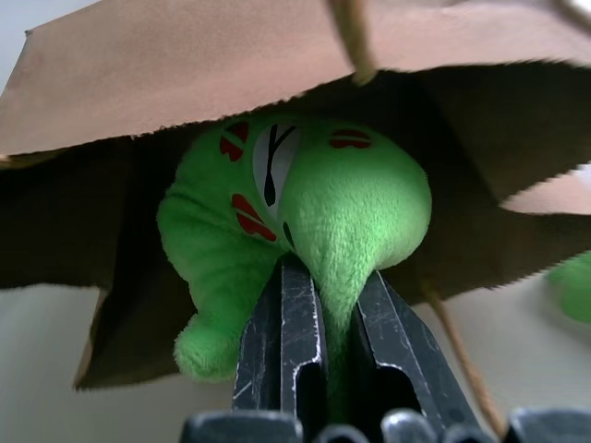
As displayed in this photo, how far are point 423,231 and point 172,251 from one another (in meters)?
0.076

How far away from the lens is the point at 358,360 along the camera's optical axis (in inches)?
2.51

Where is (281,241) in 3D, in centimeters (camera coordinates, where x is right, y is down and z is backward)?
(-0.2, 0.5, -9.7)

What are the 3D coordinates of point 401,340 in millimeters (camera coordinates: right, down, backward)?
(19, 20, -62)

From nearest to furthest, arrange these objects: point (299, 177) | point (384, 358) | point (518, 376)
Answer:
point (384, 358) → point (299, 177) → point (518, 376)

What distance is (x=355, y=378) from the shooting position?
65mm

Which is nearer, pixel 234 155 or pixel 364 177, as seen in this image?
pixel 364 177

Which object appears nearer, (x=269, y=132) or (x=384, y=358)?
(x=384, y=358)

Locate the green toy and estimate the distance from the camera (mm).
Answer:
(305, 212), 77 mm

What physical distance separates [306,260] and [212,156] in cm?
5.5

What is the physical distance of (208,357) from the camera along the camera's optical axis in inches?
3.59

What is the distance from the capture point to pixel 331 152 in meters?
0.085

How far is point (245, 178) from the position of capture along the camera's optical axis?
10.5cm

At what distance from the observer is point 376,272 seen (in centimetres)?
7.6

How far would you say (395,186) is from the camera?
0.081m

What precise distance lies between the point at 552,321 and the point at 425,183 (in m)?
0.090

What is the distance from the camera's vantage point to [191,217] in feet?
0.387

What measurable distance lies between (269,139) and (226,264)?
3.8 centimetres
